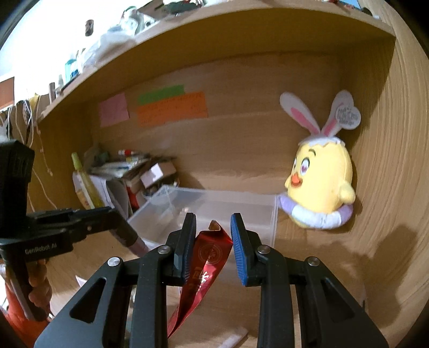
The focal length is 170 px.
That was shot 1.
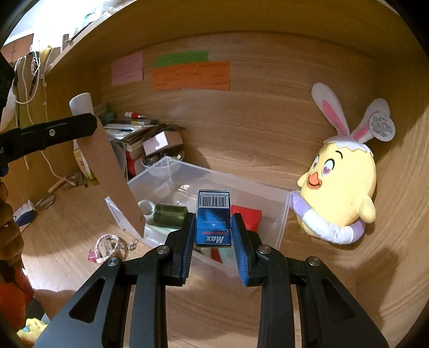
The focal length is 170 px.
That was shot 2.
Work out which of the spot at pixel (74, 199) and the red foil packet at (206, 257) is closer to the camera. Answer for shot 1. red foil packet at (206, 257)
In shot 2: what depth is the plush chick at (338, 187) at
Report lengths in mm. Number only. 183
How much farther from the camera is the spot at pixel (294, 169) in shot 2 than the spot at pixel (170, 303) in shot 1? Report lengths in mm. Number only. 142
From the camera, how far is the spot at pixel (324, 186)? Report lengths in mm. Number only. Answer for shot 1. 220
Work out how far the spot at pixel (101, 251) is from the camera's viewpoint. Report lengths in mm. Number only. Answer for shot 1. 304
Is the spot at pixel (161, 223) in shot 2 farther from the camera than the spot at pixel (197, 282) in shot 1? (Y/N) Y
